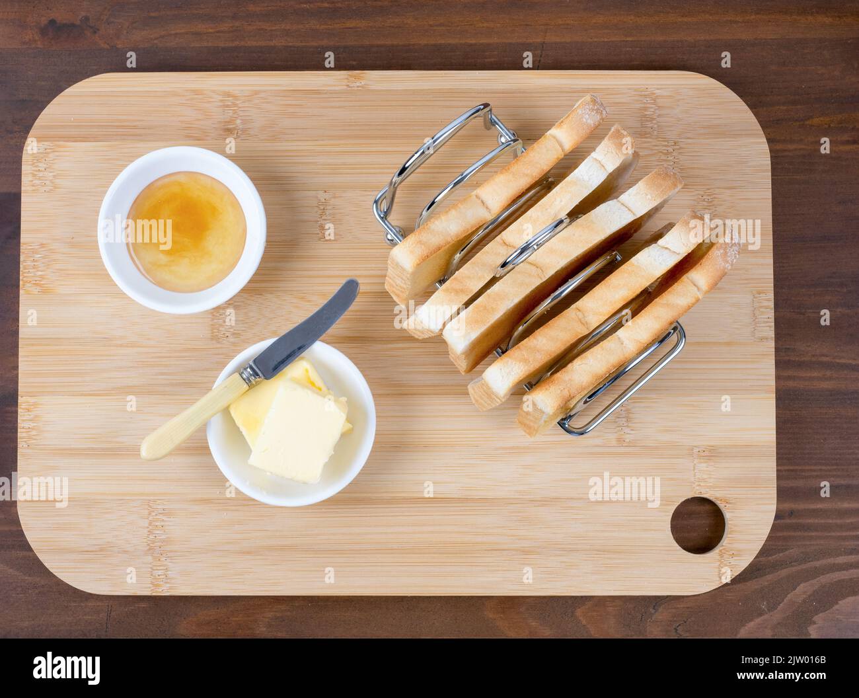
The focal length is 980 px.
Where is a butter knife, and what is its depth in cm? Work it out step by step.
Location: (250, 375)
Edge pixels: (142, 457), (358, 287)
Size in the image = √((358 - 142)² + (457 - 287)²) = 275 px
True size ≈ 13.2 cm
Distance = focal length · true size / size in the image = 980 · 13.2 / 275 = 47.0 cm
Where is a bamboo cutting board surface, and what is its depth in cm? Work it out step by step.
Location: (410, 380)
Edge pixels: (23, 323), (770, 380)
Size in the image = √((770 - 23)² + (380 - 323)²) = 749 px
True size ≈ 38.4 cm
Distance = focal length · true size / size in the image = 980 · 38.4 / 749 = 50.2 cm
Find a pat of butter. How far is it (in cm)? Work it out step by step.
Location: (265, 395)
Edge pixels: (232, 417), (321, 380)
Size in the image = √((321 - 232)² + (417 - 380)²) = 96 px
True size ≈ 4.6 cm
Distance = focal length · true size / size in the image = 980 · 4.6 / 96 = 47.0 cm
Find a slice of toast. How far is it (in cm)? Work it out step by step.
Location: (554, 268)
Edge pixels: (449, 352), (674, 172)
Size in the image = √((674 - 449)² + (352 - 172)²) = 288 px
True size ≈ 13.4 cm
Distance = focal length · true size / size in the image = 980 · 13.4 / 288 = 45.6 cm
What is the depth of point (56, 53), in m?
0.527
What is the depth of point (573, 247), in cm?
45.4
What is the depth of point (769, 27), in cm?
52.7
